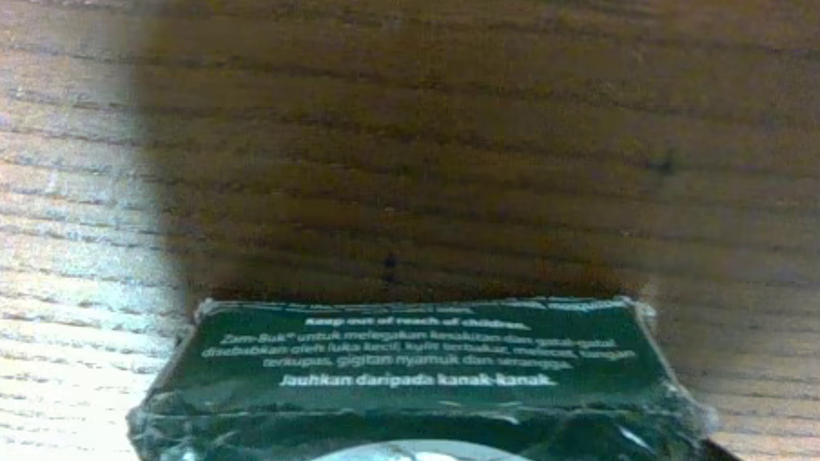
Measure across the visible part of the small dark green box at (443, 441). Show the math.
Real size ≈ 6.2 cm
Opposite edges: (133, 441), (699, 441)
Apparent size = 699 - 133 = 566 px
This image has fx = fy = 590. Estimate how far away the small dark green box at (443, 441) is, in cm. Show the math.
Depth = focal length * real size / apparent size = 590 * 6.2 / 566 = 6.5 cm
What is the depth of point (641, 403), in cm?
6.4
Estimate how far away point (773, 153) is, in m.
0.07
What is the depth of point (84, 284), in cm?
8.3
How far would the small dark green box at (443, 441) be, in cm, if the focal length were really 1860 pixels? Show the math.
Depth = focal length * real size / apparent size = 1860 * 6.2 / 566 = 20.4 cm
